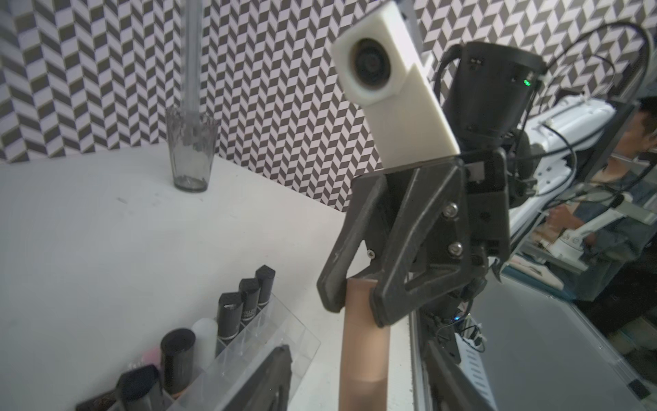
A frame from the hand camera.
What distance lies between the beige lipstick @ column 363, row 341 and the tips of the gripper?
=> 7 millimeters.
